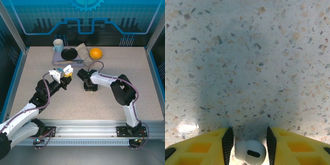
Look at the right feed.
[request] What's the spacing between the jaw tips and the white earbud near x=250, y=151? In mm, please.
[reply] 12
